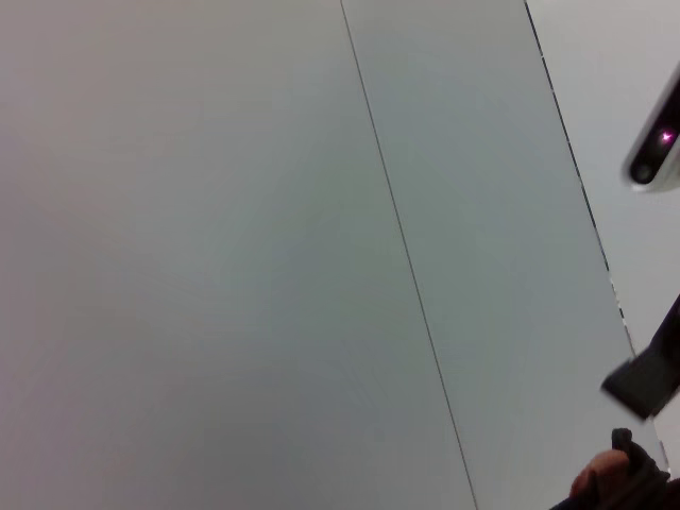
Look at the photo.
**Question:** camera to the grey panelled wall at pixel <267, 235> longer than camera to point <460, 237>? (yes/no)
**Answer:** No.

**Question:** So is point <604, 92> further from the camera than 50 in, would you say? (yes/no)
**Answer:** No.

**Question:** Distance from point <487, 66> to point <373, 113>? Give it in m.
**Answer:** Roughly 0.243 m.

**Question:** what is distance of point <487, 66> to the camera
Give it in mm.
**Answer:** Roughly 797 mm.

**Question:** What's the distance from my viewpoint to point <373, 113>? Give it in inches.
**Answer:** Roughly 24.8 in.

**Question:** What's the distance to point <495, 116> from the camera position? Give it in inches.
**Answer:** Roughly 30.9 in.

